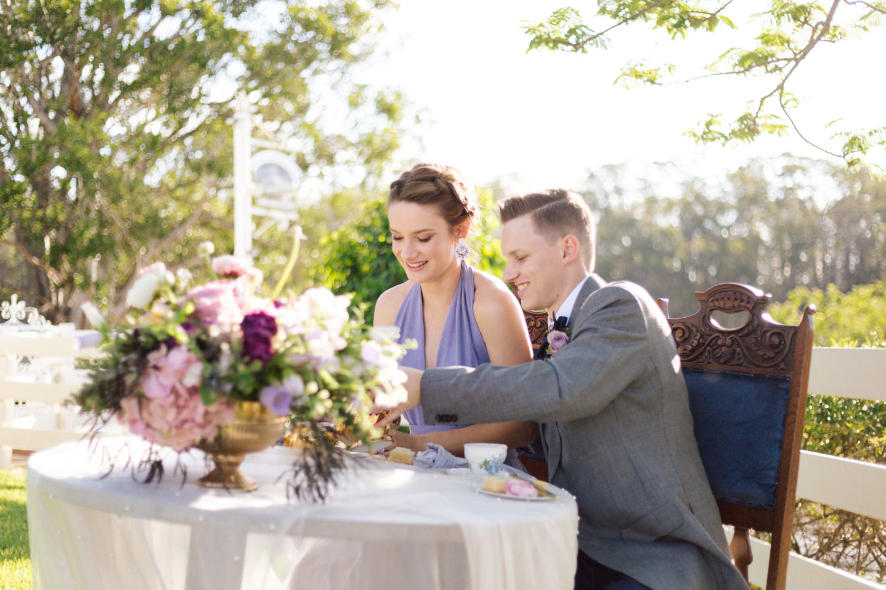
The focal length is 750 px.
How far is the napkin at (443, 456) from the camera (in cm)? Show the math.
Edge pixels: (413, 462), (467, 462)
Actual size: about 16.0 cm
Apparent size = 467 - 413 = 54 px
Depth = focal length * actual size / apparent size = 750 * 16.0 / 54 = 222.2 cm
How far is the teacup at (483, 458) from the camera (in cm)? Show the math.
Edge pixels: (463, 453), (507, 453)
Actual size: about 11.9 cm
Apparent size = 507 - 463 = 44 px
Depth = focal length * actual size / apparent size = 750 * 11.9 / 44 = 202.8 cm
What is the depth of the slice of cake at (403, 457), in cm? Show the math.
Edge pixels: (389, 453), (414, 458)
Actual size: about 7.4 cm
Apparent size = sqrt((414 - 389)^2 + (458 - 453)^2) = 25 px
Depth = focal length * actual size / apparent size = 750 * 7.4 / 25 = 222.0 cm
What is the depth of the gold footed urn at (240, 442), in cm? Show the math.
Edge pixels: (258, 402), (216, 488)
Actual size: about 20.0 cm
Apparent size = sqrt((258 - 216)^2 + (488 - 402)^2) = 96 px
Depth = focal length * actual size / apparent size = 750 * 20.0 / 96 = 156.2 cm
